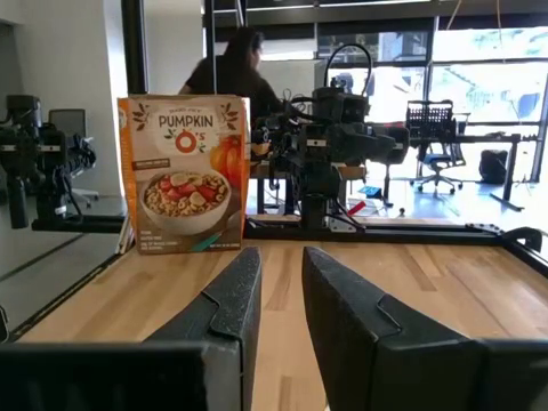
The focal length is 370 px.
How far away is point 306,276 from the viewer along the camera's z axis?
10.0 centimetres

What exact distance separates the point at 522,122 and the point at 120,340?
208.05 inches

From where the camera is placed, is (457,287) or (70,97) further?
(70,97)

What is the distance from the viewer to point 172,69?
3498 mm

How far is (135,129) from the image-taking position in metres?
0.631

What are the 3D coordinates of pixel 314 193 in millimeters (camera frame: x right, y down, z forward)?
(81, -24, 764)

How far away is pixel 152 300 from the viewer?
0.520 m

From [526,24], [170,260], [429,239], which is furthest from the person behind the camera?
[526,24]

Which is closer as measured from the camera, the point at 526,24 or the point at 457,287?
the point at 457,287

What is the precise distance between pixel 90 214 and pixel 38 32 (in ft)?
12.128

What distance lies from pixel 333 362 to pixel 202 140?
0.607m

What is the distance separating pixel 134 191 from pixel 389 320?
0.656m

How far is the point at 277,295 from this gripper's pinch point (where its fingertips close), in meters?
0.449

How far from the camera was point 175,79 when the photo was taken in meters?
3.513

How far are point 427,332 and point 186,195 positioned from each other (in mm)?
643

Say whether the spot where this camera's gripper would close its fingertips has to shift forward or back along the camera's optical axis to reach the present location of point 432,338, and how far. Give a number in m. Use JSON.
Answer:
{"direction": "back", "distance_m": 0.049}

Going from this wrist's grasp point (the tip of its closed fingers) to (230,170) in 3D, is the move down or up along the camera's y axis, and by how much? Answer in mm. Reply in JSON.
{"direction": "up", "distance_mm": 82}

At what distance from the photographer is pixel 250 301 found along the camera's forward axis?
0.239 ft

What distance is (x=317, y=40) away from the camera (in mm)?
4441

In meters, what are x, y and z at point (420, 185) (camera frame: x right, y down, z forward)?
(1.771, -0.242, 4.602)

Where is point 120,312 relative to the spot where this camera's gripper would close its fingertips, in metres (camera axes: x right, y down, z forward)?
(-0.212, 0.125, 0.382)

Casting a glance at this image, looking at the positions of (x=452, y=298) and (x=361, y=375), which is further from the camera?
(x=452, y=298)

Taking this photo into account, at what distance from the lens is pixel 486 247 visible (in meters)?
0.744

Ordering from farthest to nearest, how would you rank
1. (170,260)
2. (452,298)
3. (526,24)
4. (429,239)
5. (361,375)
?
1. (526,24)
2. (429,239)
3. (170,260)
4. (452,298)
5. (361,375)

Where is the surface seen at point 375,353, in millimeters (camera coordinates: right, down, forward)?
(17, 25, 63)

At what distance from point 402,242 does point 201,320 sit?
750 mm

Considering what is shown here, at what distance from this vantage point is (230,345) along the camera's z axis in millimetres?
56
